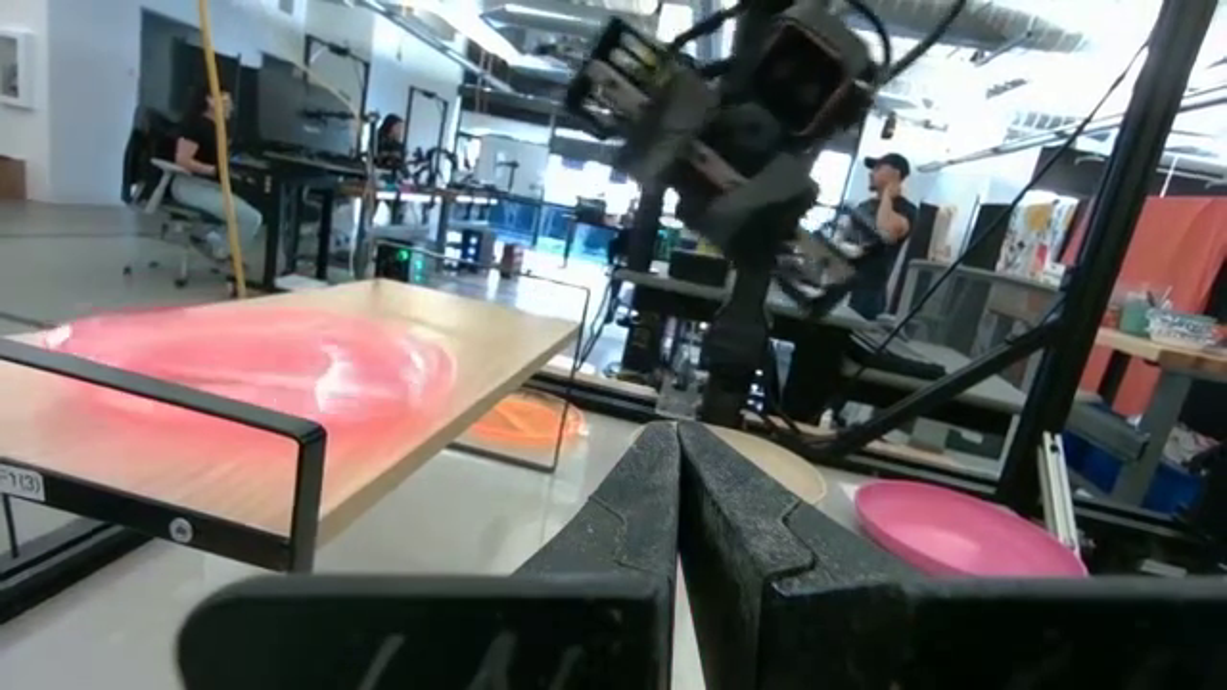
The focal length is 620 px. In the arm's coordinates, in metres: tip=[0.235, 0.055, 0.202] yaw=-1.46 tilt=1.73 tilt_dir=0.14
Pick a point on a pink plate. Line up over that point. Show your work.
Pink plate: pixel (252, 365)
Going straight down, the gripper lands: below the image
Error right in the image ~ -0.180 m
Error up in the image ~ 0.185 m
Image right, in the arm's axes = (cos(yaw), sin(yaw)) = (cos(-1.46), sin(-1.46)) = (0.111, -0.994)
Image up, in the arm's axes = (-sin(yaw), cos(yaw)) = (0.994, 0.111)
Move = error right * image right + error up * image up = -0.180 * (0.111, -0.994) + 0.185 * (0.994, 0.111) = (0.164, 0.199) m
Goal = tip + move = (0.235, 0.055) + (0.164, 0.199) = (0.399, 0.254) m
Length of the move = sqrt(0.164**2 + 0.199**2) = 0.258 m
Lined up before the move (within 0.02 m)? 0.258 >= 0.02, so no
